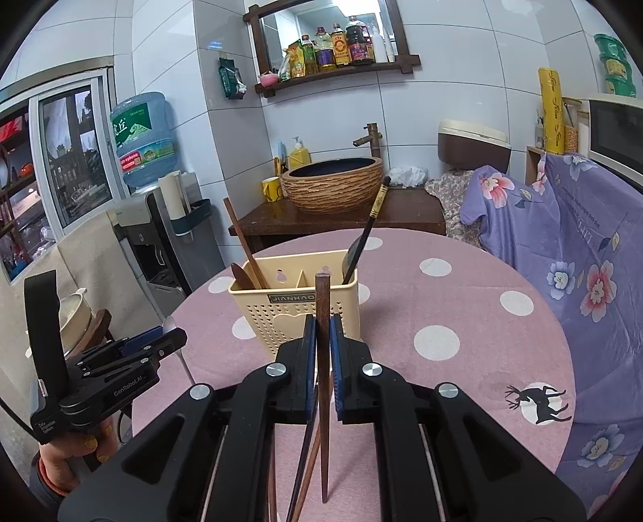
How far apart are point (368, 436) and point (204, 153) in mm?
1049

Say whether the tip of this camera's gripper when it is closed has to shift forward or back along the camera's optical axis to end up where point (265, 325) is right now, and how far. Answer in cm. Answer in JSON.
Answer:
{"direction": "forward", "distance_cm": 15.3}

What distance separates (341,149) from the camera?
109.0 centimetres

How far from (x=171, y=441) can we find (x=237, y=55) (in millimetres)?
1334

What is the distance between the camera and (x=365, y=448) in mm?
216

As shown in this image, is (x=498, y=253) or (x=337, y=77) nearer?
(x=498, y=253)

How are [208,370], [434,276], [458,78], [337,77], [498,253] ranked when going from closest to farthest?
[208,370]
[434,276]
[498,253]
[458,78]
[337,77]

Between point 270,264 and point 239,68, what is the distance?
1.108 m

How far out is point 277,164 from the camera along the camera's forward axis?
1.171m

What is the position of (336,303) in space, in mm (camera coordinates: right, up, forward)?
(14, -45, 248)

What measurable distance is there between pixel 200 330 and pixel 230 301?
0.317ft

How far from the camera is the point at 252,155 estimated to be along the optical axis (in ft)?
3.459

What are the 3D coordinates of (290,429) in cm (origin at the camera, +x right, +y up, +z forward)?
(-4.0, -20.9, 25.1)

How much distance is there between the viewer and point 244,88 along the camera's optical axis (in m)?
0.826

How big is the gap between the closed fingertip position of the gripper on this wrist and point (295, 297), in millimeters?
123

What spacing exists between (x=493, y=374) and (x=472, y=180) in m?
0.591

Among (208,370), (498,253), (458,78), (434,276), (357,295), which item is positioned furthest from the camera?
(458,78)

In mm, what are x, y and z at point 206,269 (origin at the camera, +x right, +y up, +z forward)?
(-531, -44, 1046)

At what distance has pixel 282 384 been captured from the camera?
7.4cm

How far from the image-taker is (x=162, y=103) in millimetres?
717

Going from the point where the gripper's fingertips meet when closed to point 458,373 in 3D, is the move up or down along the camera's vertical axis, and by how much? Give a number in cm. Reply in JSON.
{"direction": "down", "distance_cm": 11.7}

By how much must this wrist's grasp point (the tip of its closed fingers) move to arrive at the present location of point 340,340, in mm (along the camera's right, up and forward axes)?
(6, 4, -32)

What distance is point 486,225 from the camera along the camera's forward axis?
22.38 inches

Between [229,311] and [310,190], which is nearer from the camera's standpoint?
[229,311]

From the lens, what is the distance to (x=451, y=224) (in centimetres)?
66.2

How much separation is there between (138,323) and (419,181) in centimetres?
148.4

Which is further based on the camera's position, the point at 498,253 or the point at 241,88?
the point at 241,88
